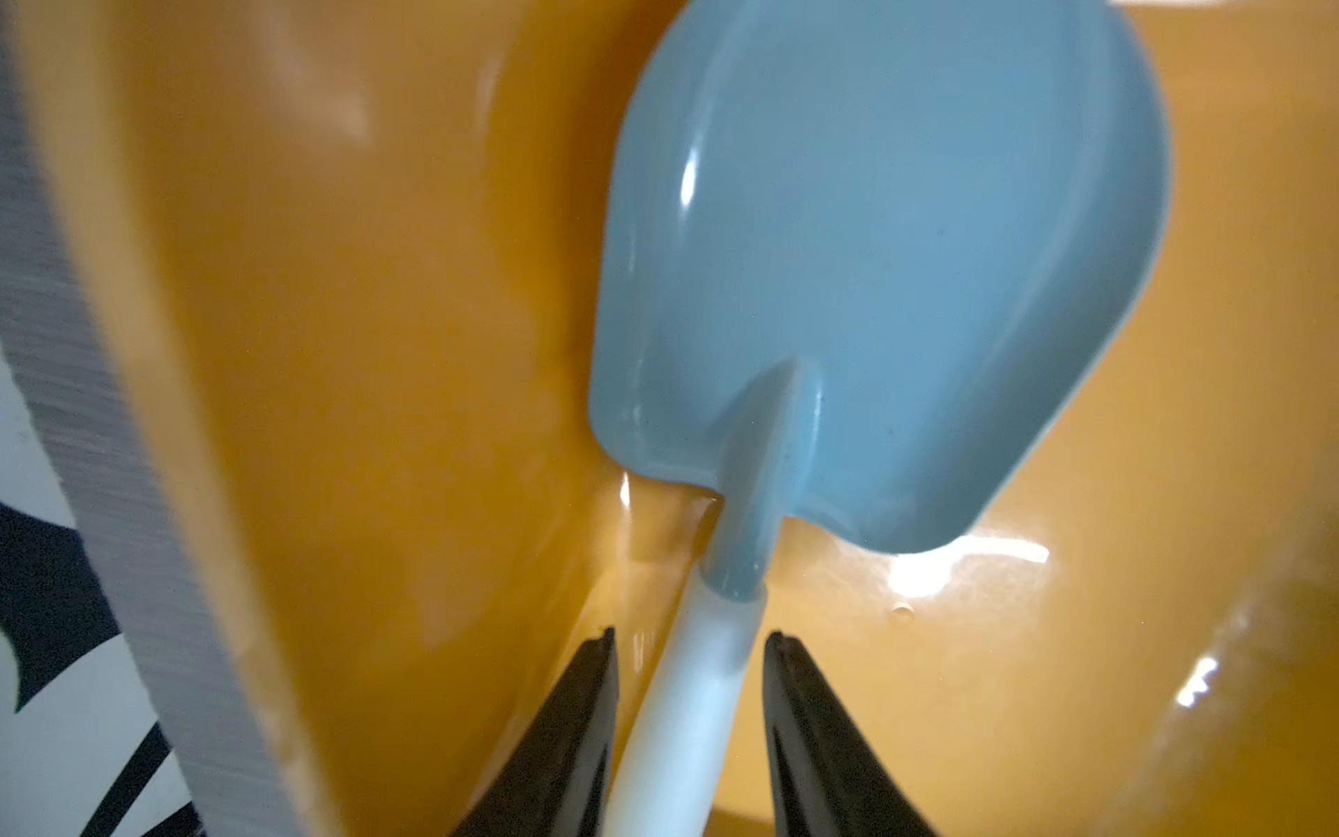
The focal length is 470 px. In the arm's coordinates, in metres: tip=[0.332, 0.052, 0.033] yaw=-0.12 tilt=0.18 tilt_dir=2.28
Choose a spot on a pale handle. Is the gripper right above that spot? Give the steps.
Pale handle: pixel (671, 765)
Spot straight below the gripper: (687, 630)
Gap right in the picture ≈ -0.001 m
Gap up in the picture ≈ -0.021 m
Picture right, in the arm's axes = (cos(yaw), sin(yaw)) = (cos(-0.12), sin(-0.12)) = (0.993, -0.120)
Picture up, in the arm's axes = (-sin(yaw), cos(yaw)) = (0.120, 0.993)
Move = gap right · picture right + gap up · picture up = -0.001 · (0.993, -0.120) + (-0.021) · (0.120, 0.993) = (-0.004, -0.021) m
Target = tip + move = (0.332, 0.052) + (-0.004, -0.021) = (0.328, 0.031) m
Distance to move = √((-0.004)² + (-0.021)²) = 0.021 m
Lined up (within 0.02 m)? 0.021 ≥ 0.02, so no
